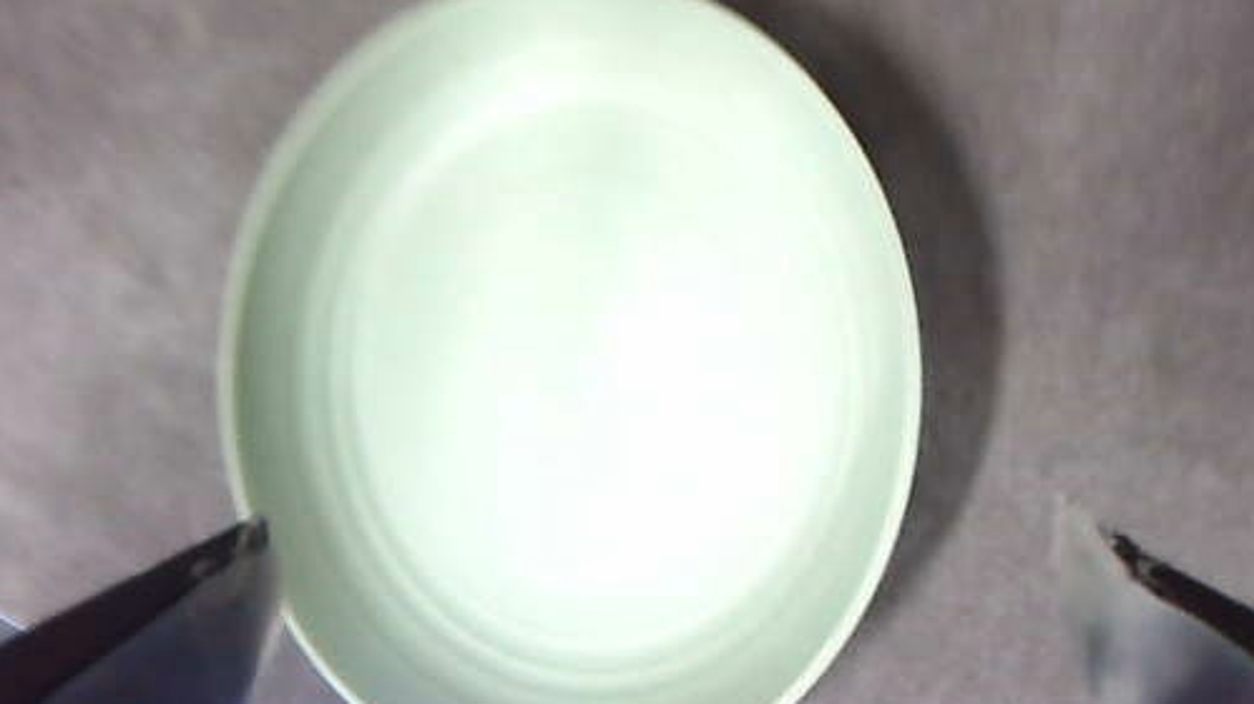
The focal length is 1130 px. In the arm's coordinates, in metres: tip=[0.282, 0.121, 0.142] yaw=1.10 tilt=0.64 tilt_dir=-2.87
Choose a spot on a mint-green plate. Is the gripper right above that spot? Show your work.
Mint-green plate: at (571, 348)
Going straight down, the gripper lands at: (947, 495)
Offset right in the image ~ -0.097 m
Offset up in the image ~ 0.036 m
Image right, in the arm's axes = (cos(yaw), sin(yaw)) = (cos(1.10), sin(1.10)) = (0.454, 0.891)
Image up, in the arm's axes = (-sin(yaw), cos(yaw)) = (-0.891, 0.454)
Move = offset right * image right + offset up * image up = -0.097 * (0.454, 0.891) + 0.036 * (-0.891, 0.454) = (-0.076, -0.070) m
Target = tip + move = (0.282, 0.121) + (-0.076, -0.070) = (0.206, 0.051) m
Distance to move = sqrt((-0.076)**2 + (-0.070)**2) = 0.103 m
Lined up (within 0.02 m)? 0.103 >= 0.02, so no
